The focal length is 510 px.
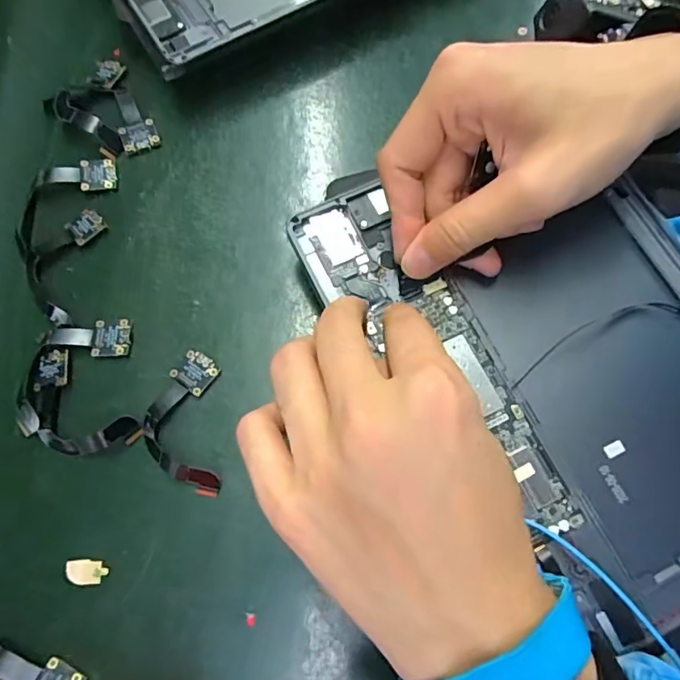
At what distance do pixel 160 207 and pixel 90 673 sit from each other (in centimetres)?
23.1

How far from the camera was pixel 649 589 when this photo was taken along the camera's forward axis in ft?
0.681

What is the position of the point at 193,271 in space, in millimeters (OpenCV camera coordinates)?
(-80, -37, 278)

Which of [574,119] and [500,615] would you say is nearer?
[500,615]

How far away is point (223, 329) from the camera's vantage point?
0.269 meters

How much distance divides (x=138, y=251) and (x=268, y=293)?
7.6cm

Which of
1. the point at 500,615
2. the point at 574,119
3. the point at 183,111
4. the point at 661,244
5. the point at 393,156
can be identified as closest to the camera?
the point at 500,615

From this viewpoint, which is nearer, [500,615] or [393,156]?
[500,615]

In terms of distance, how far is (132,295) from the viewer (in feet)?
0.900

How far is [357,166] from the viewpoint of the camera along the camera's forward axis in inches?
11.74

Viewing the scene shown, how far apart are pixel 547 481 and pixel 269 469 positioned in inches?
4.87

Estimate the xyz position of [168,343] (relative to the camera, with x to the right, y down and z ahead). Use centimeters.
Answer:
(-9.0, 0.2, 26.6)

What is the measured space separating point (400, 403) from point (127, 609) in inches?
6.77

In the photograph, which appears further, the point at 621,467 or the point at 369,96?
the point at 369,96

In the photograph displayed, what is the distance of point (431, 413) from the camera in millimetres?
150

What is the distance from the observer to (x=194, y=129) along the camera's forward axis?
1.002 ft

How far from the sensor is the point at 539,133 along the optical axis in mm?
199

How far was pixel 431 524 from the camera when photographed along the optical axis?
152 mm

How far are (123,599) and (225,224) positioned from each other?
0.636ft

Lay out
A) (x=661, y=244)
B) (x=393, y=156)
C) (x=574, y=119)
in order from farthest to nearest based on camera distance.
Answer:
1. (x=661, y=244)
2. (x=393, y=156)
3. (x=574, y=119)

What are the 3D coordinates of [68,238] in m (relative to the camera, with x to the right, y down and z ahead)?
(-0.148, -0.055, 0.278)

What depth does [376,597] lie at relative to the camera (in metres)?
0.159

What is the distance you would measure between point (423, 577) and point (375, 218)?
170 millimetres
